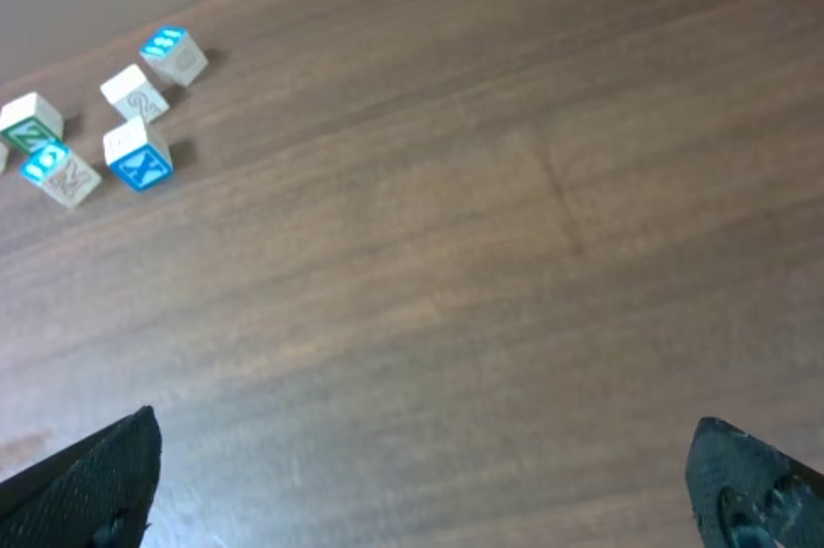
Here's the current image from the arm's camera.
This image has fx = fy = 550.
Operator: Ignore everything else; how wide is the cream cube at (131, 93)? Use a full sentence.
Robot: Edge to edge, the cream cube at (131, 93) spans 3.9 cm.
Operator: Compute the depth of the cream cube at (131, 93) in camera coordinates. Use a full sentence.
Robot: The range from the camera to the cream cube at (131, 93) is 39.3 cm.
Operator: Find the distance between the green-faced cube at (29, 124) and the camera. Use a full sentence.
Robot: The range from the camera to the green-faced cube at (29, 124) is 41.3 cm.
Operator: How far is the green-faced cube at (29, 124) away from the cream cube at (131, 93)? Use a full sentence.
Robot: The vector from the green-faced cube at (29, 124) to the cream cube at (131, 93) has a length of 9.3 cm.
